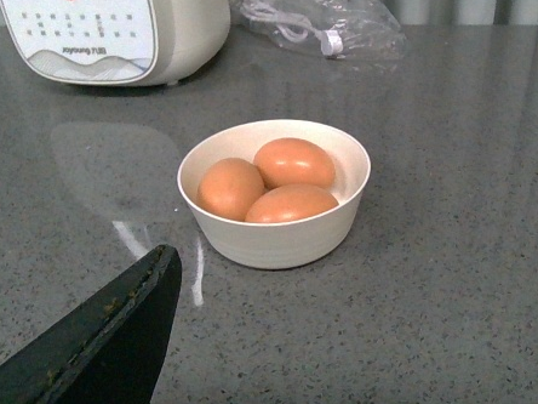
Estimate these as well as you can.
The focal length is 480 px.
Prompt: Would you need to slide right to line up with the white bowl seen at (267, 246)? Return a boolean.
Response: false

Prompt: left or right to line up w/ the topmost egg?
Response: left

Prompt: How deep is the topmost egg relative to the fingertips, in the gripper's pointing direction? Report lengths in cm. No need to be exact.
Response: 20 cm

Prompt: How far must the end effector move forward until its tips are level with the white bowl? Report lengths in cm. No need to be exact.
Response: 12 cm

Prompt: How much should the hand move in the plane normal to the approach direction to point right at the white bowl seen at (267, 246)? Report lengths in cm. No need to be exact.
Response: left 4 cm; down 11 cm

